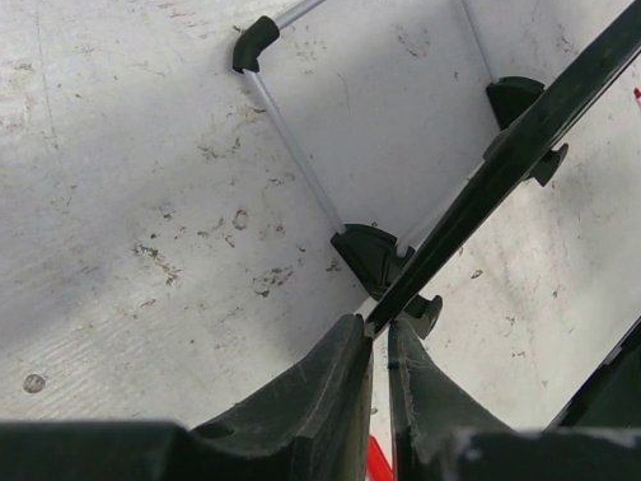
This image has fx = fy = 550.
<question>How far is pixel 206,383 from where the picture was taken? Reply in plain English.</question>
<answer>It's roughly 24.5 centimeters from the lens.</answer>
<question>Estimate how far from the lens pixel 595,135 is. Reply in plain English.</question>
<answer>The camera is 41.2 centimeters from pixel 595,135.</answer>
<question>What margin of depth does pixel 553,400 have over pixel 265,52? Reply in plain English.</question>
<answer>15.8 centimeters.</answer>
